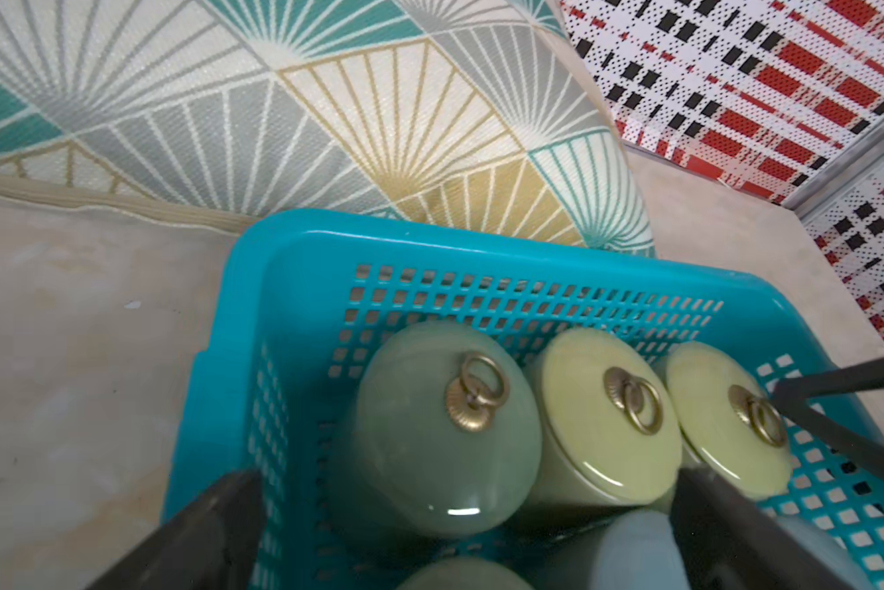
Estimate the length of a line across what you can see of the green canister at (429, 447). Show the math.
Actual size ≈ 7.5 cm
Edges: (350, 409), (526, 494)
Size in the image = √((526 - 350)² + (494 - 409)²) = 195 px
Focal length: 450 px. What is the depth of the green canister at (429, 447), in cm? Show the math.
Depth = focal length · actual size / size in the image = 450 · 7.5 / 195 = 17.3 cm
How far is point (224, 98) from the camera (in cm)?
17.9
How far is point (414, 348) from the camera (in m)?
0.19
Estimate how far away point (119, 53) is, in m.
0.17
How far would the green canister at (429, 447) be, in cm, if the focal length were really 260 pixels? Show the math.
Depth = focal length · actual size / size in the image = 260 · 7.5 / 195 = 10.0 cm
